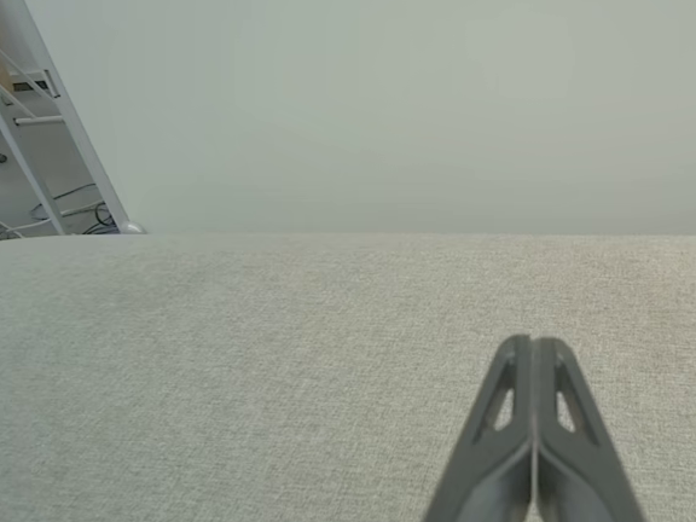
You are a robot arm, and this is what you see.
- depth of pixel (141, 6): 29.2 inches
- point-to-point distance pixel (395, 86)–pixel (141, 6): 11.7 inches
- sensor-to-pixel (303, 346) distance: 14.2 inches
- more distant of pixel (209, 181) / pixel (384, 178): pixel (209, 181)
